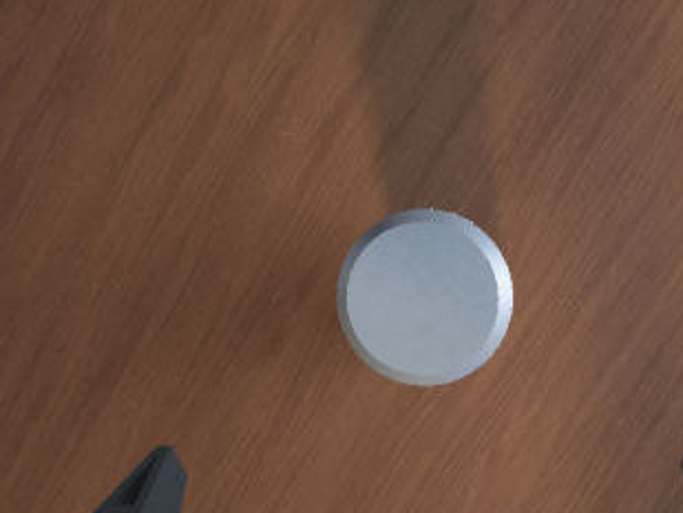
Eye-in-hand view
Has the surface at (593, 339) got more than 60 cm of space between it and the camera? No.
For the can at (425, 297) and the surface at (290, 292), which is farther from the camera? The surface at (290, 292).
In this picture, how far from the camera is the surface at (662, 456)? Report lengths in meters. Around 0.291 m.
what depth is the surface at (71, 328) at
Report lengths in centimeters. Around 36.5 cm.
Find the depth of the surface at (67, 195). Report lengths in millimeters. Around 366 mm.
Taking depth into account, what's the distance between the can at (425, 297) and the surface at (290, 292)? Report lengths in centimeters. Around 15.8 cm.
